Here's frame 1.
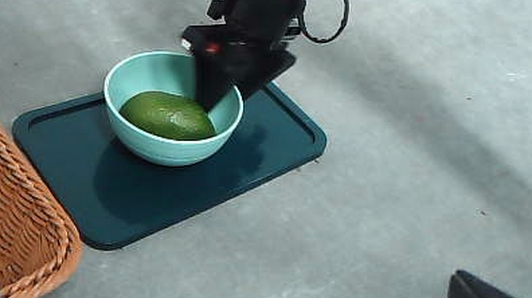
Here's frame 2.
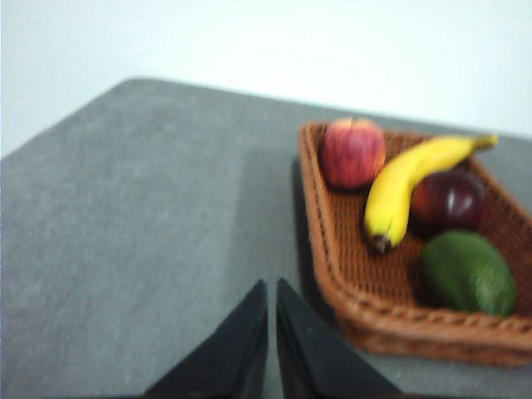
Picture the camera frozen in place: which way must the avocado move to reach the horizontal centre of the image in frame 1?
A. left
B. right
B.
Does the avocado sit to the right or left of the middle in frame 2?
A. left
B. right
B.
